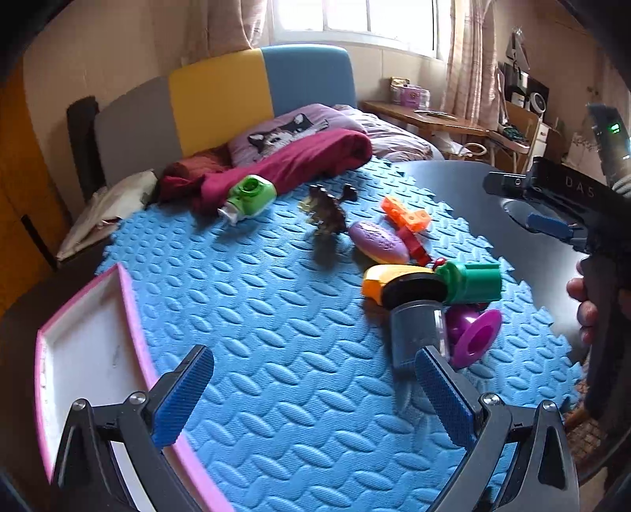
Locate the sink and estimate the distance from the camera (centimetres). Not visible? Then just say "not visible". not visible
Locate a dark red cloth and estimate the distance from the camera (centimetres). Not visible? Then just say "not visible". (299, 166), 34.1 cm
So how far away from us is point (368, 294) in this picture? 21.3 cm.
Point (476, 122) is it farther from camera than point (306, 124)? Yes.
Can you see the blue foam mat? Yes.
Do you have the green-white toy in sight? Yes.
